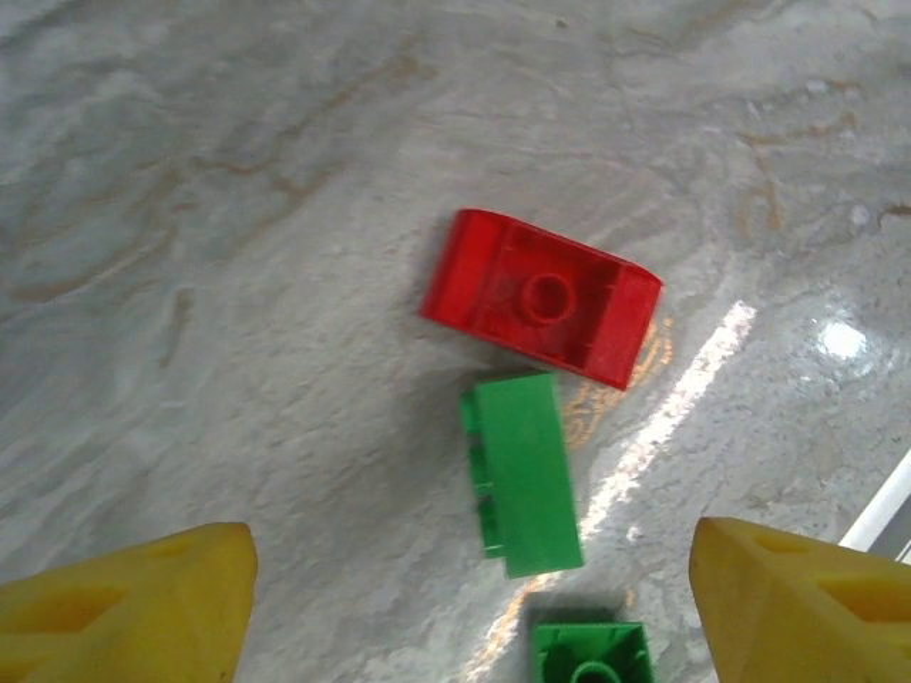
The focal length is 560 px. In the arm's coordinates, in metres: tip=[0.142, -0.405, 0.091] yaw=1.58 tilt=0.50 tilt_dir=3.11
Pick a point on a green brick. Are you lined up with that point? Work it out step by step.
Green brick: at (524, 477)
Going straight down, the gripper lands at: (464, 474)
Error right in the image ≈ 0.014 m
Error up in the image ≈ 0.005 m
Image right, in the arm's axes = (cos(yaw), sin(yaw)) = (cos(1.58), sin(1.58)) = (-0.009, 1.000)
Image up, in the arm's axes = (-sin(yaw), cos(yaw)) = (-1.000, -0.009)
Move = error right × image right + error up × image up = 0.014 × (-0.009, 1.000) + 0.005 × (-1.000, -0.009) = (-0.005, 0.014) m
New position = tip + move = (0.142, -0.405) + (-0.005, 0.014) = (0.137, -0.391) m
Length of the move = √((-0.005)² + 0.014²) = 0.015 m
Lined up (within 0.02 m)? 0.015 < 0.02, so yes
